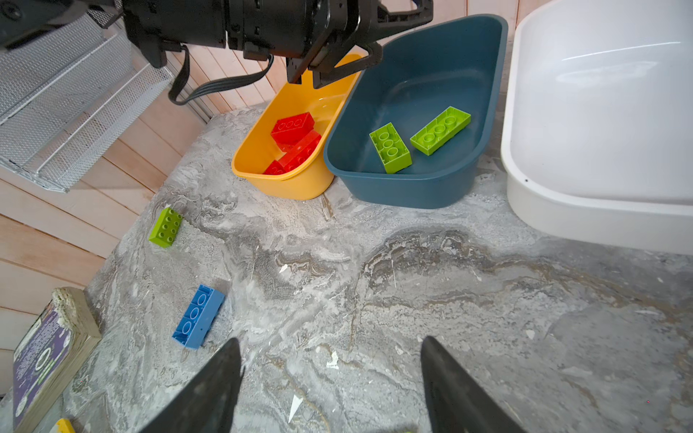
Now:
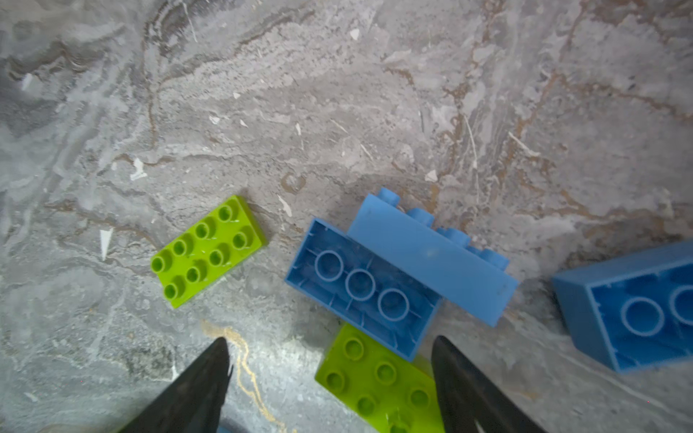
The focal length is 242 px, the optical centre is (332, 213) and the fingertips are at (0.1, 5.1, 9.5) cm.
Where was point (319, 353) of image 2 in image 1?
out of view
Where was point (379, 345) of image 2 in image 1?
out of view
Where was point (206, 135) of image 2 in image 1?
[390, 360]
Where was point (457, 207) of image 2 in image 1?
out of view
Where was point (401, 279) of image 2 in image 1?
out of view
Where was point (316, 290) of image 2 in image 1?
out of view
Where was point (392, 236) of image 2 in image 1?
out of view
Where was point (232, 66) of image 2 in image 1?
[420, 316]
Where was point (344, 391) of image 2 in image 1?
out of view
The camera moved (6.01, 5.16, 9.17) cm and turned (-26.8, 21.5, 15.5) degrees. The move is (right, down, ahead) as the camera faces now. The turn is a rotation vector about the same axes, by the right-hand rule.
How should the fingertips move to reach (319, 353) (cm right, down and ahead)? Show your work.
In image 1: out of view, so can't triangulate
Estimated depth ~ 13.5 cm
Right of the camera ~ -0.7 cm
Down from the camera ~ 7.3 cm
From the fingertips = (right, down, depth) - fingertips = (-0.7, 7.3, 13.5) - (0.1, 5.1, 9.5) = (-0.8, 2.2, 4.0) cm
Between the fingers? no
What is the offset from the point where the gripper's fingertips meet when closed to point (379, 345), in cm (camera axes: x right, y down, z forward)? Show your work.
In image 1: out of view, so can't triangulate
Estimated depth ~ 11.1 cm
Right of the camera ~ 2.2 cm
Down from the camera ~ 5.7 cm
From the fingertips = (right, down, depth) - fingertips = (2.2, 5.7, 11.1) - (0.1, 5.1, 9.5) = (2.1, 0.6, 1.6) cm
Between the fingers? maybe
